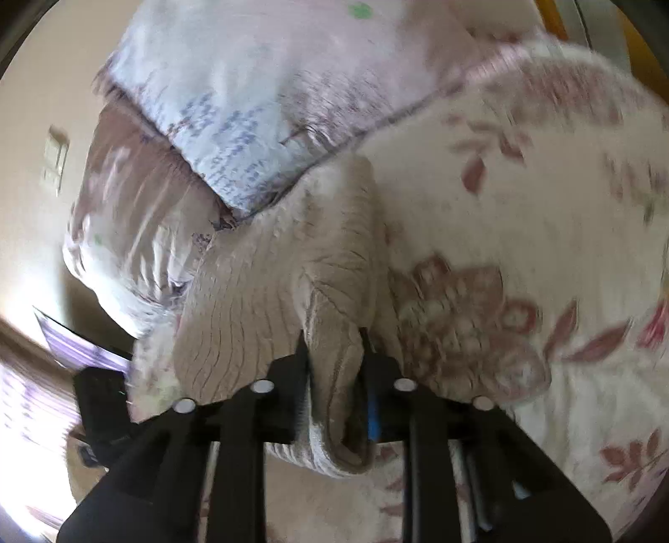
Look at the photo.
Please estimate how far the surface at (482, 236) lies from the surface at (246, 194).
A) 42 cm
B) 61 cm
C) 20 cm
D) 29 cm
D) 29 cm
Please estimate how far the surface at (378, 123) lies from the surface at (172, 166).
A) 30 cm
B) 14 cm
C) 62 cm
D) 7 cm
A) 30 cm
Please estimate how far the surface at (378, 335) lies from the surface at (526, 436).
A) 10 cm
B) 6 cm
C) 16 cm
A) 10 cm
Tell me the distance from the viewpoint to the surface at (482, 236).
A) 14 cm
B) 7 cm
A) 14 cm
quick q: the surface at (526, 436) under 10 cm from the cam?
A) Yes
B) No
A) Yes
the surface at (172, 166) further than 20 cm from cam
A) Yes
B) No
A) Yes
